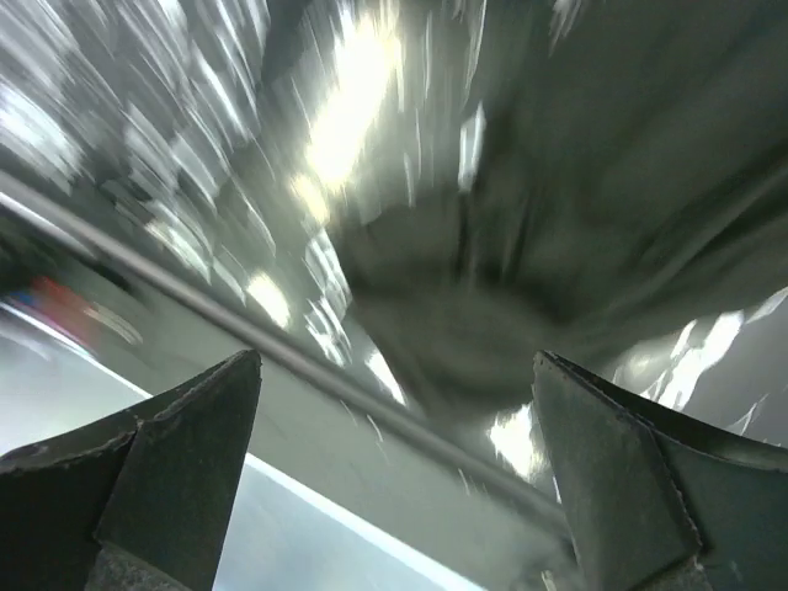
(1) How far must the arm move sideways so the gripper is aligned with the black cloth at column 622, row 216?
Solution: Roughly 11.6 cm to the right for the black cloth at column 622, row 216.
(2) Tell me the along-axis distance from the gripper's tips to the black cloth at column 622, row 216.
Solution: Roughly 10.9 cm ahead of the tips.
